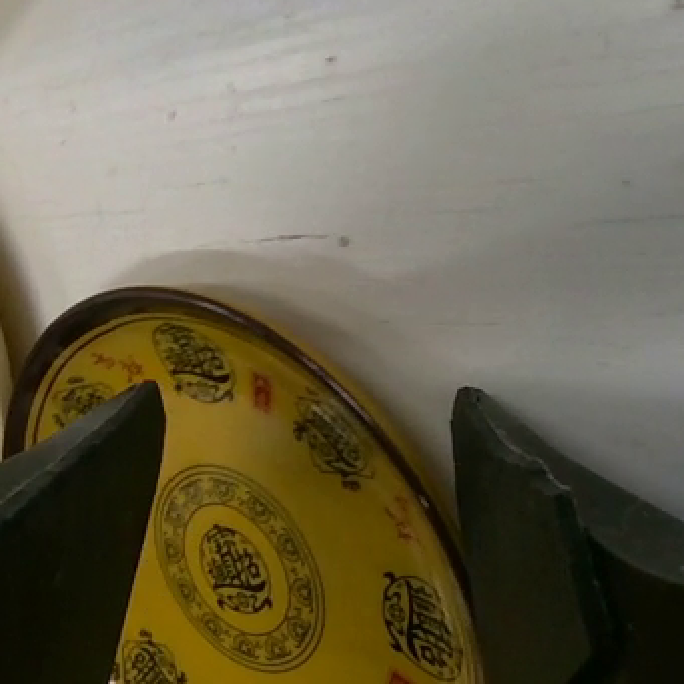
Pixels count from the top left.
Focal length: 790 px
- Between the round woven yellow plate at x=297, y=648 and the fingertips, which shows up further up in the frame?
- the fingertips
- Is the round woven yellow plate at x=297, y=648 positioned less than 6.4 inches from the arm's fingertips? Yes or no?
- yes
